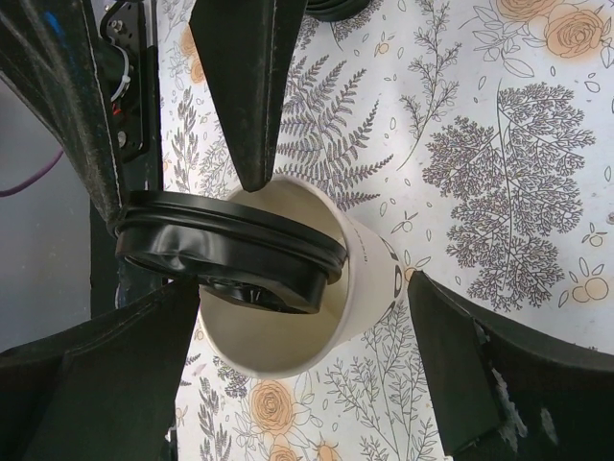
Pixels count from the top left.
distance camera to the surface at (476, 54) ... 0.237 m
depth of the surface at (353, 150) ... 0.274 m
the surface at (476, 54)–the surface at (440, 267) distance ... 0.137 m
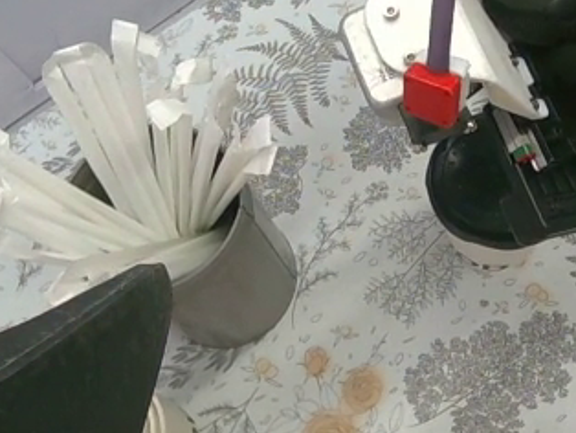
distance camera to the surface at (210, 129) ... 0.366 m
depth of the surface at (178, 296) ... 0.410 m
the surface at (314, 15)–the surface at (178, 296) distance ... 0.317 m
